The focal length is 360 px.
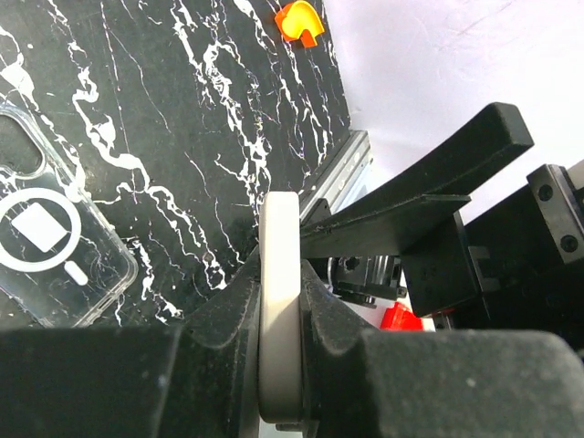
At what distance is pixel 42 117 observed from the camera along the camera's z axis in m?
0.234

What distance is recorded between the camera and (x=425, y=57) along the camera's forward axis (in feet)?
1.691

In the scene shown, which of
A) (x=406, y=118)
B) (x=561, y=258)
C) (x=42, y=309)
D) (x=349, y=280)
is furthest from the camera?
(x=406, y=118)

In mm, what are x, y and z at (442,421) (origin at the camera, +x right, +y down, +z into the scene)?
(13, 16, 29)

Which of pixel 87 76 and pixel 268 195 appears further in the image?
pixel 87 76

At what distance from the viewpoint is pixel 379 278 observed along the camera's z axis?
0.409 meters

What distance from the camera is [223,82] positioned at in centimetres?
36.5

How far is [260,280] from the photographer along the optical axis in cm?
11.1

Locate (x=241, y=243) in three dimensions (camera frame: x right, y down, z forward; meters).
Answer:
(-0.051, 0.024, 0.412)

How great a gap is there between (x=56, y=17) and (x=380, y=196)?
0.244 m

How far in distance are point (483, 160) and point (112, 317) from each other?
283mm

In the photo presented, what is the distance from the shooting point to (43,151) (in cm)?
23.6

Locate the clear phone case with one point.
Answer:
(45, 237)

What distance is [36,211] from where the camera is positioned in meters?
0.236

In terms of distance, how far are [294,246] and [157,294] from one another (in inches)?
9.69

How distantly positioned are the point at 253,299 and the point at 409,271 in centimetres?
12.8

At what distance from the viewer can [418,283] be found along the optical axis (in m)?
0.191

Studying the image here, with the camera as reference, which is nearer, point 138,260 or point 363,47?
point 138,260
